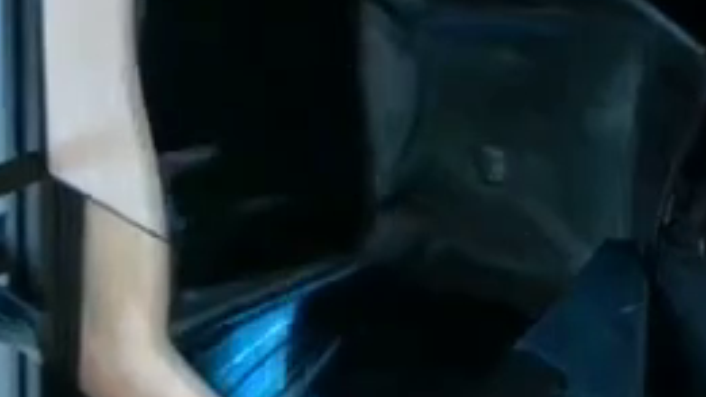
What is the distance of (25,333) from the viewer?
38.1 centimetres

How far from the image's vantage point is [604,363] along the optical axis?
6.9 centimetres

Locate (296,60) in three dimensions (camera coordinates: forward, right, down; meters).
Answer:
(0.196, -0.012, -0.030)

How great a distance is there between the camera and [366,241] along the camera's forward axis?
0.705ft

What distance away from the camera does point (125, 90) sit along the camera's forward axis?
30.1 cm

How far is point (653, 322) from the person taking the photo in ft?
0.264

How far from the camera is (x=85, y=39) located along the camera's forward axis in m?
0.303

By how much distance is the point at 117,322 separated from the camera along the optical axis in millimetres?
367

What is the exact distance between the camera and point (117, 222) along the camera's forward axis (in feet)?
1.121

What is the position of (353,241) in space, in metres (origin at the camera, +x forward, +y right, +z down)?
(0.215, 0.001, 0.010)
